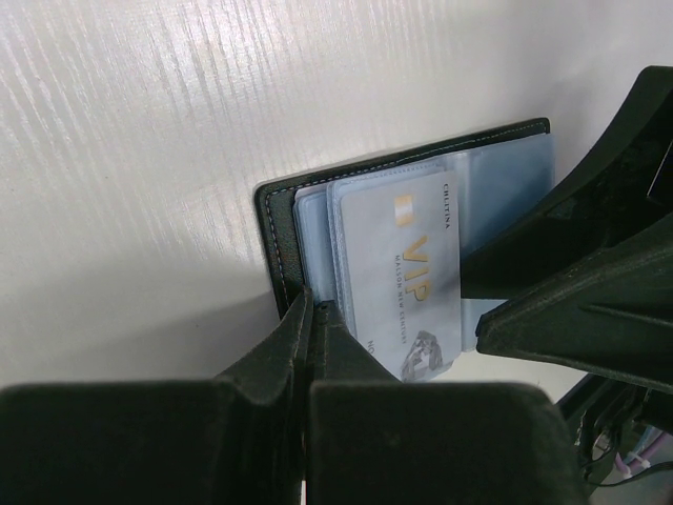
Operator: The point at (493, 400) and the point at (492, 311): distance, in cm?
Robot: 12.0cm
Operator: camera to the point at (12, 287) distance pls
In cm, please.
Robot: 10.4cm
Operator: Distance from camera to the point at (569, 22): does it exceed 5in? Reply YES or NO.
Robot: YES
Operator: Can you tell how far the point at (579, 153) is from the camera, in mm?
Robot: 234mm
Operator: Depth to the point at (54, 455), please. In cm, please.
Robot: 3.0cm
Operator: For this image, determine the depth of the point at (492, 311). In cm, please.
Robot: 14.5cm
